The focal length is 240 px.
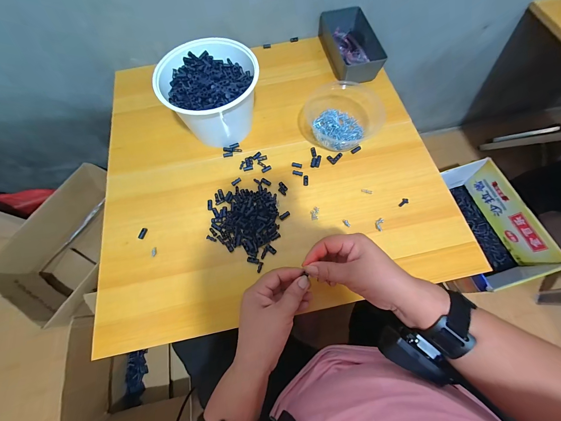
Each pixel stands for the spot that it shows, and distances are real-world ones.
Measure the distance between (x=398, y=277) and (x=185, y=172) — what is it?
385 millimetres

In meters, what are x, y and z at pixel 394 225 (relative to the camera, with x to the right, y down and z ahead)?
(0.186, 0.024, 0.391)

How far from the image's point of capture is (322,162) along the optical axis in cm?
44.1

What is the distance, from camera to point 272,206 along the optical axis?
402 mm

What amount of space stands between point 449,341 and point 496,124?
57.26 inches

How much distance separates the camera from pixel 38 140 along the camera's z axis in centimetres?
69.0

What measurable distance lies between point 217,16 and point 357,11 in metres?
0.308

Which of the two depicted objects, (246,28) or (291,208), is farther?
(246,28)

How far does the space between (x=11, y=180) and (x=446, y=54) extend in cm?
140.8

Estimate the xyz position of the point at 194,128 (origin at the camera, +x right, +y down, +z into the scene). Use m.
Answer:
(-0.155, -0.146, 0.428)

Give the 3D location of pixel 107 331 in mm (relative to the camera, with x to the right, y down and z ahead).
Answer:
(-251, 175, 345)

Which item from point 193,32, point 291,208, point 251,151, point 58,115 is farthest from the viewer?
point 58,115

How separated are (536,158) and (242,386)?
1323 mm

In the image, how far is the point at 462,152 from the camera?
100.5 cm

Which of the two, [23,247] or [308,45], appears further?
[23,247]

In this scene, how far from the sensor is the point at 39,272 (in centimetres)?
77.0

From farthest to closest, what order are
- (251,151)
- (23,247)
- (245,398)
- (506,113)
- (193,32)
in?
(506,113), (23,247), (193,32), (251,151), (245,398)

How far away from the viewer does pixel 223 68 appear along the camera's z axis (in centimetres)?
43.2

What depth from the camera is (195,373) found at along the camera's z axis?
427 millimetres

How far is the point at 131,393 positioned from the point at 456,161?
4.719 feet

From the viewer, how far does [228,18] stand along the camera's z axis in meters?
0.523

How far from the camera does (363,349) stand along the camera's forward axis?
346 mm

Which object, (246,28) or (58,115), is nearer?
(246,28)
